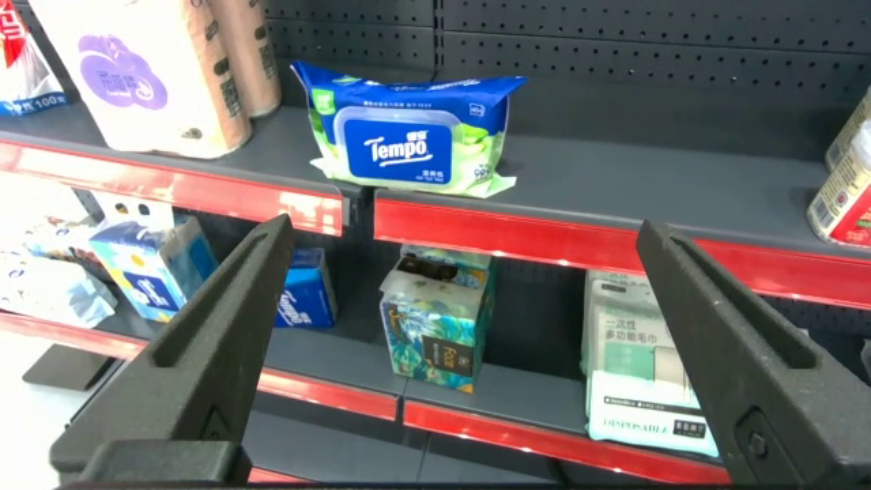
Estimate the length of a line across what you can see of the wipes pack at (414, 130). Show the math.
Actual span ≈ 17.1 cm
Edge pixels: (312, 124), (503, 137)
Apparent span = √((503 - 312)² + (137 - 124)²) = 191 px
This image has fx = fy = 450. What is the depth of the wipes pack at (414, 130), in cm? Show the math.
Distance = focal length × actual span / apparent span = 450 × 17.1 / 191 = 40.3 cm
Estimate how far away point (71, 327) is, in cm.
95.6
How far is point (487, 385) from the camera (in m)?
0.719
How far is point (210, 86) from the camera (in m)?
0.432
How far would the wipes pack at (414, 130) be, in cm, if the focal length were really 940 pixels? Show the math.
Distance = focal length × actual span / apparent span = 940 × 17.1 / 191 = 84.2 cm
